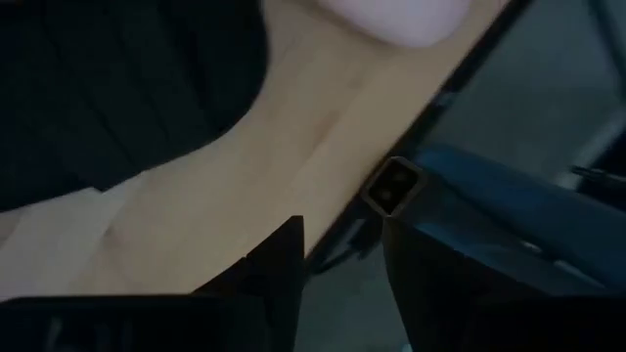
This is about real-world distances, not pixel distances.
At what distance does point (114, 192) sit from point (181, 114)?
90 millimetres

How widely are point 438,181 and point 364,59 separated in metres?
0.106

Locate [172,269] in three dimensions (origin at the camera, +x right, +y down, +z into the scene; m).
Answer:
(-0.111, 0.070, 0.245)

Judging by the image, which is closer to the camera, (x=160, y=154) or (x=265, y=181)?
(x=160, y=154)

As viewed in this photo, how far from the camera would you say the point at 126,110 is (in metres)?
0.149

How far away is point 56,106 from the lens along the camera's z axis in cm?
13.5

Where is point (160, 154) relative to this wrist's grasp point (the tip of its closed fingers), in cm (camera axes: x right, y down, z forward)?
(-9.2, -3.2, 5.9)

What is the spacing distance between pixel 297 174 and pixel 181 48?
0.125 metres

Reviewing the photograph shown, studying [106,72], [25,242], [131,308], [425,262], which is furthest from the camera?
[25,242]

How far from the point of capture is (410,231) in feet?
0.298

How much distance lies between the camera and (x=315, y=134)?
0.242 metres

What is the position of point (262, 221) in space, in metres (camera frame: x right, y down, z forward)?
(-0.042, 0.034, 0.255)

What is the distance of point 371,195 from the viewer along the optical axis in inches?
10.30

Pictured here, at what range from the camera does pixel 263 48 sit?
179 millimetres

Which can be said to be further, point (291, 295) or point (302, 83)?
point (302, 83)

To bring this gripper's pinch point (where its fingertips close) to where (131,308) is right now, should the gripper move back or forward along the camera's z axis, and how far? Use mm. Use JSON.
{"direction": "back", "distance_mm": 75}

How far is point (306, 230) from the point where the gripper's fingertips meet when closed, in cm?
16.6

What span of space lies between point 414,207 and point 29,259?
0.866 feet

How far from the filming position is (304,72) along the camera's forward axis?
222 millimetres

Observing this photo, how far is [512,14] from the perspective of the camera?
0.832 ft

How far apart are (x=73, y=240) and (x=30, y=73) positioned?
128 mm

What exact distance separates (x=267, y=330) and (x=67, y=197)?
209 mm

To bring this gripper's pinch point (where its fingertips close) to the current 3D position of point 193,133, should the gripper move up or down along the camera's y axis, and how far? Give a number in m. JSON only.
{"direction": "up", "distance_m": 0.044}

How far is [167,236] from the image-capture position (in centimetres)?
23.4

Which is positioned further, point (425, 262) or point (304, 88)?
point (304, 88)

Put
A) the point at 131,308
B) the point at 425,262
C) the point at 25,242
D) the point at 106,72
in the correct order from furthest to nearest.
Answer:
the point at 25,242 > the point at 106,72 > the point at 425,262 > the point at 131,308

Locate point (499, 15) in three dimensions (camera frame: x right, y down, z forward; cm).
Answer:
(14.8, -13.2, 25.1)
